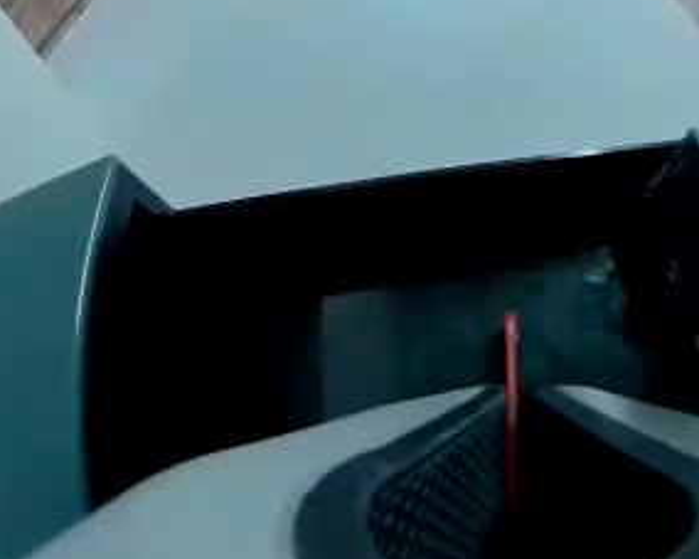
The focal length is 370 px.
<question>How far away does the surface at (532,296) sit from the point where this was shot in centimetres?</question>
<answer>14.8</answer>
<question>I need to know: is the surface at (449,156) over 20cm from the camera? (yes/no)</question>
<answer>no</answer>
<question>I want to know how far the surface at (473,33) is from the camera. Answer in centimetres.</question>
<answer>19.5</answer>
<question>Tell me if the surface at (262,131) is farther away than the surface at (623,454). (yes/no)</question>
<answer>yes</answer>
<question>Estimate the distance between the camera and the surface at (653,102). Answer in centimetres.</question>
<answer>14.3</answer>
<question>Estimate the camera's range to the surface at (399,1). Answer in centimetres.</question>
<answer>22.4</answer>
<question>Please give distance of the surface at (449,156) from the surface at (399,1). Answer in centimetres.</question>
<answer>15.0</answer>
